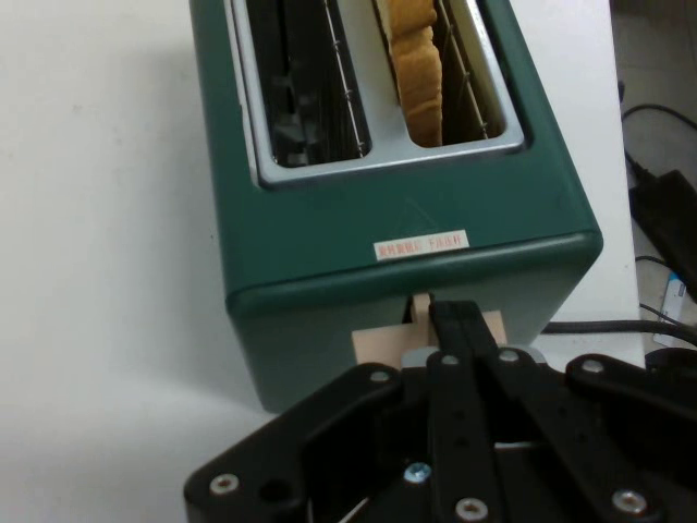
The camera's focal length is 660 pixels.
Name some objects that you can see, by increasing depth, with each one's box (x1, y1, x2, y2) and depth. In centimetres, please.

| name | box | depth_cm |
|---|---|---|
| bread slice | [375, 0, 442, 147] | 21.5 |
| green toaster | [191, 0, 602, 412] | 21.6 |
| black power adapter | [629, 171, 697, 301] | 101.6 |

